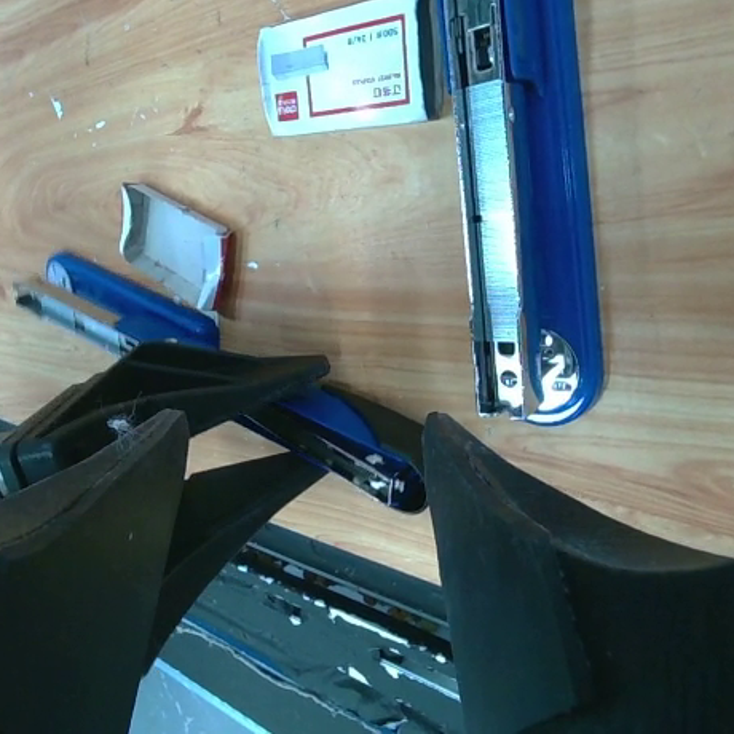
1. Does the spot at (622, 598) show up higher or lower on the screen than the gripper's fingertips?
lower
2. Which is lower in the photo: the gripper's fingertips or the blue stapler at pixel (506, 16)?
the gripper's fingertips
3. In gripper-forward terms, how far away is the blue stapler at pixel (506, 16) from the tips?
about 8.8 cm
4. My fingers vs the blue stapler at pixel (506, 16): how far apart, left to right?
5.2 cm right
